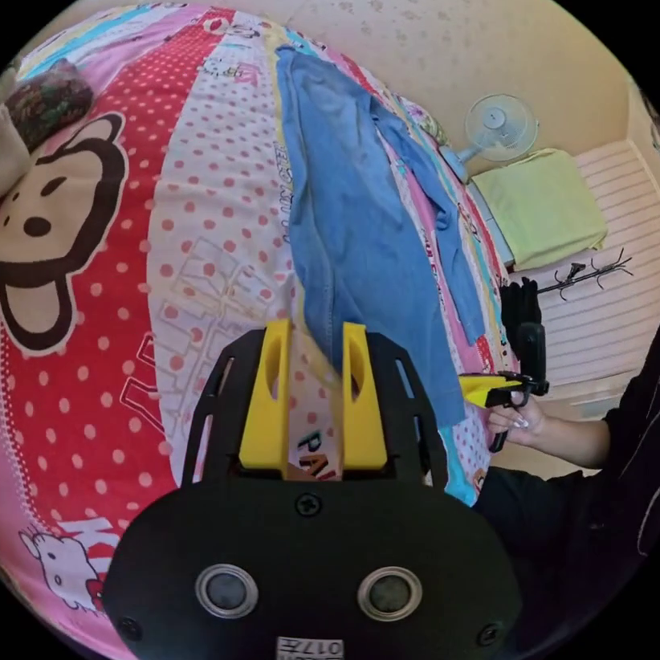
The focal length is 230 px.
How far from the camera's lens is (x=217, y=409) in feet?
0.233

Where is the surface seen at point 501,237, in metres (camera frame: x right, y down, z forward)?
(1.570, -0.833, 1.624)

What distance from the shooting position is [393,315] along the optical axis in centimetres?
24.0

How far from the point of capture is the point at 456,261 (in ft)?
1.505

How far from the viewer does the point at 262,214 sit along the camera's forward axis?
16.5 cm

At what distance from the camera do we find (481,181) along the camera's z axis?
1585 mm

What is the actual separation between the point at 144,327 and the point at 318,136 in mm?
299

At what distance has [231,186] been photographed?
150 millimetres

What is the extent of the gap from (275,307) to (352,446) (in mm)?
119

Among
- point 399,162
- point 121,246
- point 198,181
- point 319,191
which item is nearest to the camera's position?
point 121,246

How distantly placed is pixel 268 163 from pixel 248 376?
20.5cm

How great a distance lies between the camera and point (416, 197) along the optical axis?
0.441 meters

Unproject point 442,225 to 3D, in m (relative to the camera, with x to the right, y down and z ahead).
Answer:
(0.265, -0.242, 0.461)

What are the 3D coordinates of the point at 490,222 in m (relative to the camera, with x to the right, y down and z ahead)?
(1.489, -0.979, 1.642)

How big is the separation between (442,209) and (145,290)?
569 mm

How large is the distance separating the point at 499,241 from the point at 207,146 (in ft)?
7.637

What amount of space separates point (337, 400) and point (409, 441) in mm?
110

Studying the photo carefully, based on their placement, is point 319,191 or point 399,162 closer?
point 319,191

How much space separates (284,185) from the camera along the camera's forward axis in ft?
0.612

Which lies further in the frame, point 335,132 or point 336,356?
point 335,132

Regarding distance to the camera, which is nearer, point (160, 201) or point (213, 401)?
point (213, 401)

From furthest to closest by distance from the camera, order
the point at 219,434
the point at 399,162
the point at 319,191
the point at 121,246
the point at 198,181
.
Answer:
the point at 399,162 → the point at 319,191 → the point at 198,181 → the point at 121,246 → the point at 219,434

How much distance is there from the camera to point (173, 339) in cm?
11.3
